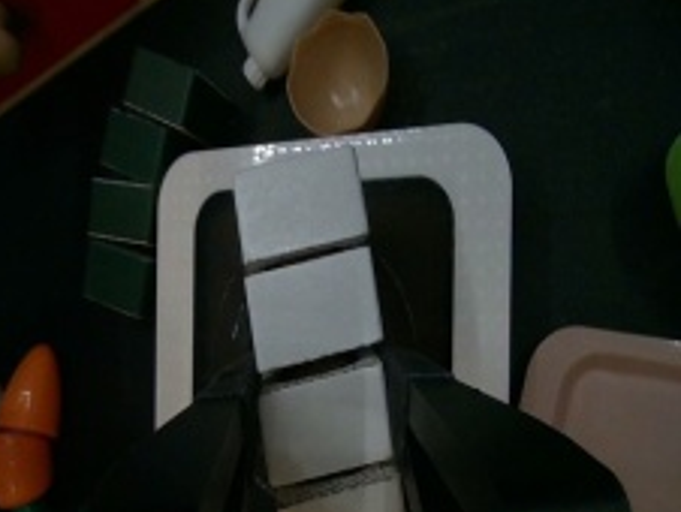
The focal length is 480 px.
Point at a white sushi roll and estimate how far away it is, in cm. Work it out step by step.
Position in the image: (311, 323)
Endpoints: (252, 325), (374, 293)
Size in pixels = sqrt((374 - 252)**2 + (325 - 293)**2) = 126 px
Physical size ~ 3.4 cm
Depth = focal length * physical size / size in pixels = 480 * 3.4 / 126 = 13.0 cm
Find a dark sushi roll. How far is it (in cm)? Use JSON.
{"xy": [128, 188], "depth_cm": 24.5}
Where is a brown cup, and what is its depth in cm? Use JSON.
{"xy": [338, 67], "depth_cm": 21.9}
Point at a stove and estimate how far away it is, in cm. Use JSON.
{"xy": [200, 293], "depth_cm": 23.1}
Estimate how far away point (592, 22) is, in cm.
19.4
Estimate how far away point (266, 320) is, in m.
0.131
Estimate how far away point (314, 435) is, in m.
0.130
